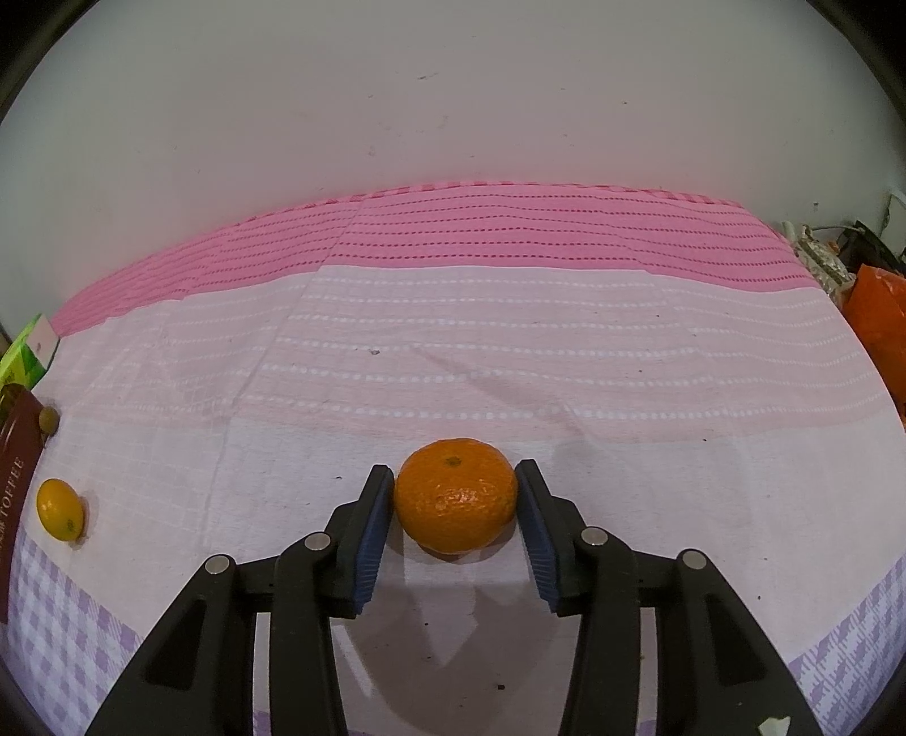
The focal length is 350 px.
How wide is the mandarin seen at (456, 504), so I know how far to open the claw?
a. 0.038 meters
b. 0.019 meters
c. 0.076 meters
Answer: a. 0.038 meters
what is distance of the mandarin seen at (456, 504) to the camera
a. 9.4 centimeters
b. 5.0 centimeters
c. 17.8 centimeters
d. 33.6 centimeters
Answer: a. 9.4 centimeters
